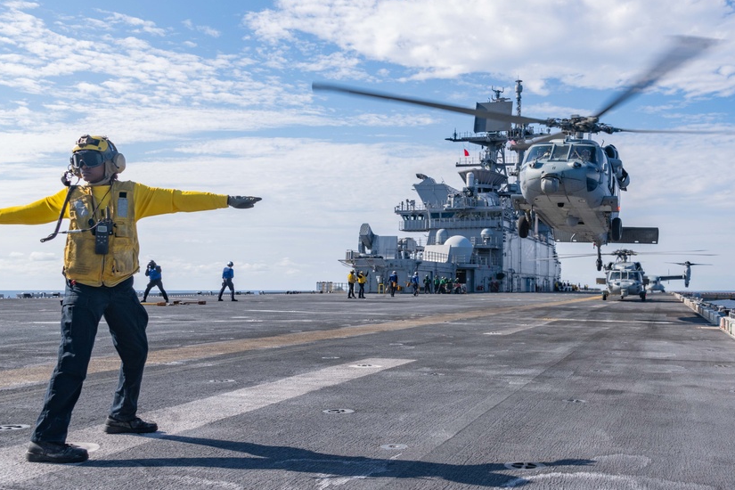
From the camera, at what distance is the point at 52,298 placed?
4338 cm

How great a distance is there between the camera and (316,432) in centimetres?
535

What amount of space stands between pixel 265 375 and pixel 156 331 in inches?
293

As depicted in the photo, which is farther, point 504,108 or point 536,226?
point 504,108

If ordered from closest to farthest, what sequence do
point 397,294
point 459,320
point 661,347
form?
point 661,347
point 459,320
point 397,294

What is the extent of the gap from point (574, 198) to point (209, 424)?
1724 cm

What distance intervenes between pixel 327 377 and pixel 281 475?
13.6 feet

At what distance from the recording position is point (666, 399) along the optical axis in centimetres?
716

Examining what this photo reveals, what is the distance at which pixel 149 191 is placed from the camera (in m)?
5.41

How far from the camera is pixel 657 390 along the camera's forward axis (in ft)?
25.4

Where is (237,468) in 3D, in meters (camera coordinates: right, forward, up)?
(-0.80, 4.35, -1.37)

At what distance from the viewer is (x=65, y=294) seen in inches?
195

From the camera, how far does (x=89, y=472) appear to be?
13.9 ft

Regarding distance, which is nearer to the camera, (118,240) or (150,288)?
(118,240)

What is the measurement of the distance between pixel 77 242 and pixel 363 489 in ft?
8.84

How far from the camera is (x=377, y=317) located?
71.6ft

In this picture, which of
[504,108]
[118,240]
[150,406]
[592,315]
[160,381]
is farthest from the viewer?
[504,108]

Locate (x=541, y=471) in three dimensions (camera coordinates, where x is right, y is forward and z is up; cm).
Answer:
(108, 431, -141)

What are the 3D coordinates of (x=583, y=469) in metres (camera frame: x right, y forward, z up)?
(1.37, 4.38, -1.41)

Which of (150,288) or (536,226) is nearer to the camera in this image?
(536,226)

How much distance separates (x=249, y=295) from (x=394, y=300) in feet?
55.0

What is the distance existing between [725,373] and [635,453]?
560 centimetres

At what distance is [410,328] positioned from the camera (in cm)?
1710
